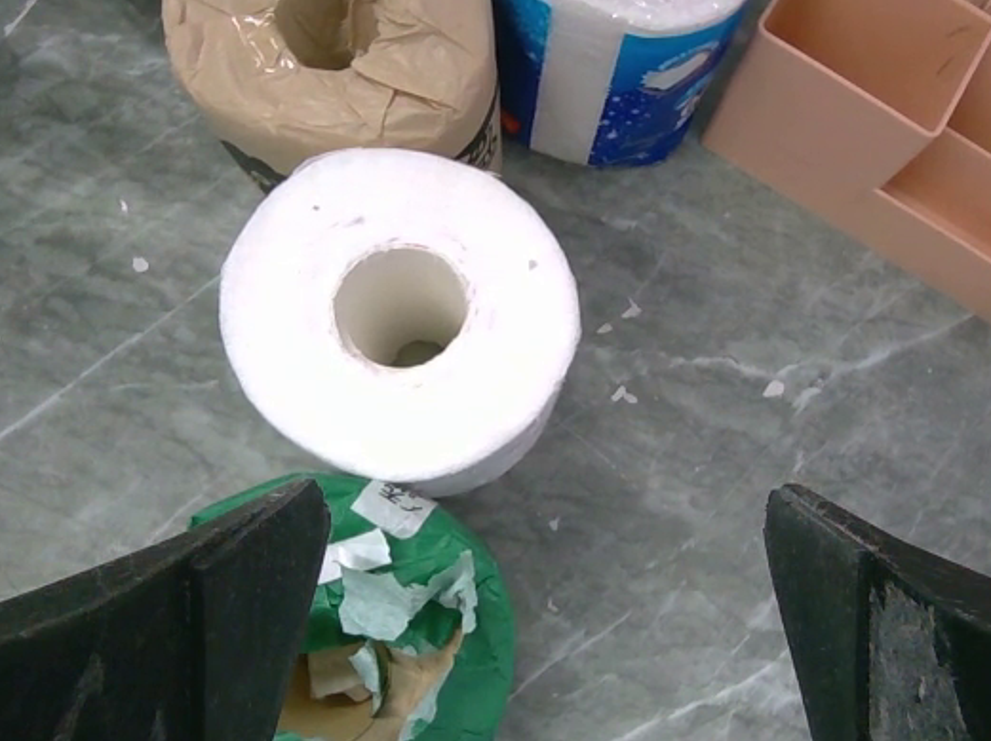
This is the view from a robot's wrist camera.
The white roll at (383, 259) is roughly 4.3 inches across.
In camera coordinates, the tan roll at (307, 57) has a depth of 10.1 inches.
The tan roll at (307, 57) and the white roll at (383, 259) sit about 3.3 inches from each other.
